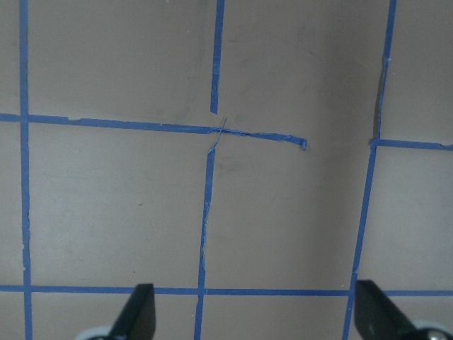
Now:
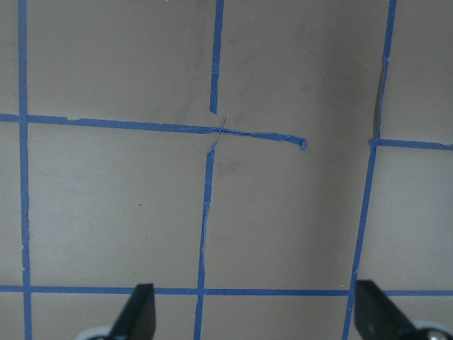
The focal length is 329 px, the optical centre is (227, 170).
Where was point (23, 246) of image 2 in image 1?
[23, 246]
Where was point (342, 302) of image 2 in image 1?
[343, 302]
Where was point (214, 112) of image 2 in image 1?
[215, 112]
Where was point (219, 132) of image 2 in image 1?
[219, 132]
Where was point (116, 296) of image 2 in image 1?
[116, 296]
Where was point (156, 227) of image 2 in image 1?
[156, 226]
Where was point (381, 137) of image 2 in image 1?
[381, 138]
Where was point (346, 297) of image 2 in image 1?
[346, 297]
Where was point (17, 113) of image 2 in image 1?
[18, 113]
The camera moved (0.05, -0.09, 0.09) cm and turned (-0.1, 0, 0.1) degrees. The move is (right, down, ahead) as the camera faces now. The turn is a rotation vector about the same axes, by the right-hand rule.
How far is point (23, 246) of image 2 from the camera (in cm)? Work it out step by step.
Match in image 1: (23, 246)
Lens distortion: small
Without the rotation = (23, 246) rotated by (0.1, 0, -0.1) degrees = (23, 246)
Parallax in x = 23 − 23 = 0 px, too small to triangulate
Estimated depth ≈ 44.8 cm
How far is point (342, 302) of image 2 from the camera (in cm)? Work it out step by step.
Match in image 1: (343, 302)
Lens distortion: small
Without the rotation = (343, 302) rotated by (0.1, 0, -0.1) degrees = (343, 301)
Parallax in x = 343 − 342 = 1 px, too small to triangulate
Estimated depth ≈ 51.5 cm
